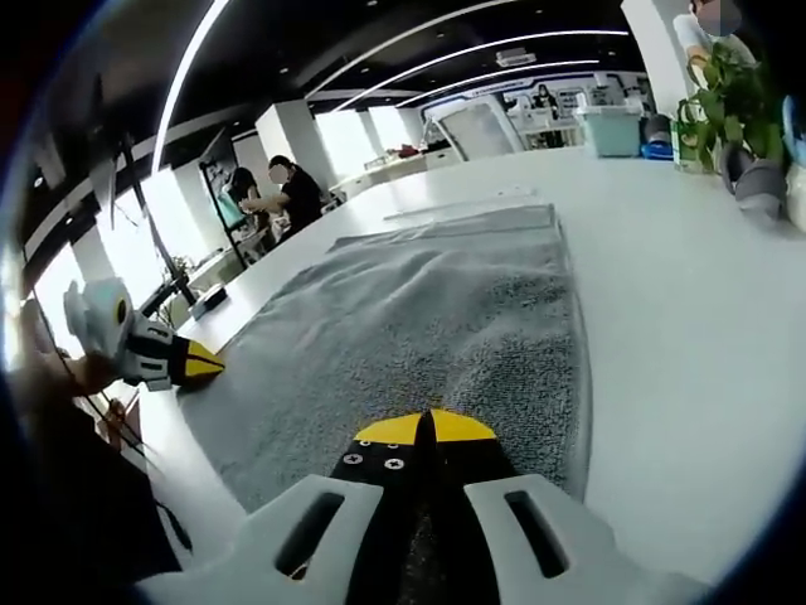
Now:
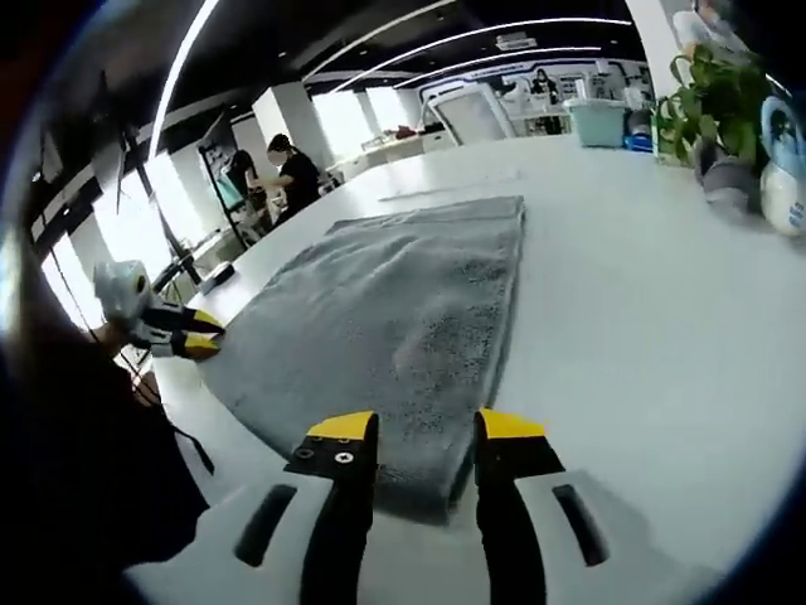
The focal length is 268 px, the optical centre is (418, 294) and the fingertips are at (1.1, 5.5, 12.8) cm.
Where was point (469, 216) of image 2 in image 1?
[496, 227]
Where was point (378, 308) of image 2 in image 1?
[398, 338]
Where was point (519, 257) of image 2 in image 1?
[571, 271]
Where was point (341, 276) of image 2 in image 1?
[349, 301]
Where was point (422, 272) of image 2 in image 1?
[453, 294]
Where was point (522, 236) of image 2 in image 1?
[564, 247]
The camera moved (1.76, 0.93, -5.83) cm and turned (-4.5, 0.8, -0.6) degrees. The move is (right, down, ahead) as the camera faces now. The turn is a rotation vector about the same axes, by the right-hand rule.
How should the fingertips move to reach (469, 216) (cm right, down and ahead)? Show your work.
Same point in image 1: (496, 227)
Lens distortion: too large to triangulate
Estimated depth ≈ 33.9 cm
Right of the camera ≈ 6.7 cm
Down from the camera ≈ -10.3 cm
Offset = (right, down, depth) − fingertips = (6.7, -10.3, 33.9) − (1.1, 5.5, 12.8) = (5.6, -15.8, 21.1) cm
Between the fingers? no
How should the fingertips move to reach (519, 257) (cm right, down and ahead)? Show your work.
Same point in image 1: (571, 271)
Lens distortion: too large to triangulate
Estimated depth ≈ 23.3 cm
Right of the camera ≈ 9.4 cm
Down from the camera ≈ -3.4 cm
Offset = (right, down, depth) − fingertips = (9.4, -3.4, 23.3) − (1.1, 5.5, 12.8) = (8.3, -8.9, 10.5) cm
Between the fingers? no
